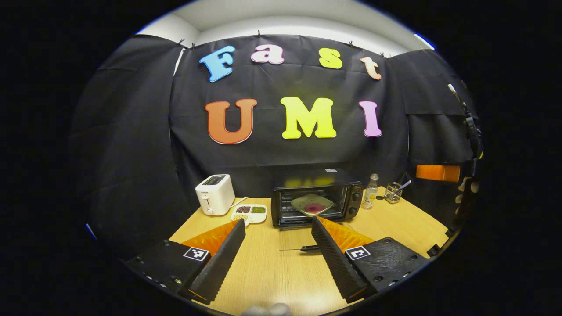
How far is the utensil seen at (394, 192) located from the pale plate seen at (312, 204)? 45.7 cm
From this vantage point, how far off is the point at (225, 66)? 66.9 cm
Does the small bottle seen at (371, 192) sit beyond the 20 cm mark from the camera? yes
The point at (303, 240) — depth? 40.9 cm
Along the viewing direction, how far away is the utensil seen at (394, 192)? 52.6 cm
What's the spatial distance between the small bottle seen at (371, 192) and the point at (190, 142)? 98.5 cm
